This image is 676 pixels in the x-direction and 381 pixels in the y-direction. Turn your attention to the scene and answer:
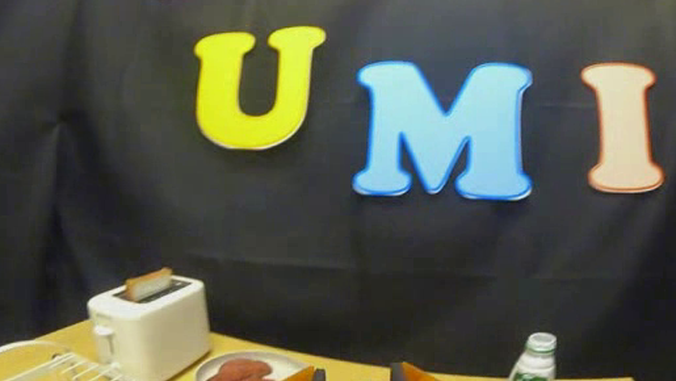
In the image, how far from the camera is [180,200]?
35.13 inches

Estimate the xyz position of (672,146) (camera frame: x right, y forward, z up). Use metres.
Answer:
(0.661, 0.662, 0.107)

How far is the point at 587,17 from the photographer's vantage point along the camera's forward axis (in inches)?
27.55

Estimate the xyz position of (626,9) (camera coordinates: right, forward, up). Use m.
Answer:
(0.596, 0.677, 0.444)

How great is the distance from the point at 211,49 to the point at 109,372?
0.751 m

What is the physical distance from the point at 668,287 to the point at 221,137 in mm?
1001

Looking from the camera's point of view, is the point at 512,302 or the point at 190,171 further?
the point at 190,171

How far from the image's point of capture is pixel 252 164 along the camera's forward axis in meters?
0.857

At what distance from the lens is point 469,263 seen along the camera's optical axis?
0.774 meters

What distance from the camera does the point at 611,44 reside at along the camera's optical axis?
2.266ft

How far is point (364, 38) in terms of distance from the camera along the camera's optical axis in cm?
80.3

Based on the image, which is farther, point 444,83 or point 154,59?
point 154,59

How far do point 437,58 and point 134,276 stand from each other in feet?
2.841

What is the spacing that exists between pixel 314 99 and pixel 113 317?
1.892 feet

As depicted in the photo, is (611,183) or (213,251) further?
(213,251)

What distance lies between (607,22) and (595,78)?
0.497ft

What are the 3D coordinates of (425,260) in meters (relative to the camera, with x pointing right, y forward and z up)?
(0.166, 0.792, -0.153)

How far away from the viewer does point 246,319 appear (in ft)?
2.872

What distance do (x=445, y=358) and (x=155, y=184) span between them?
0.752 metres

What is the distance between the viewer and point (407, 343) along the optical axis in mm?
805

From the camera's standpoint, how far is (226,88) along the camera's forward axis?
86.5 cm
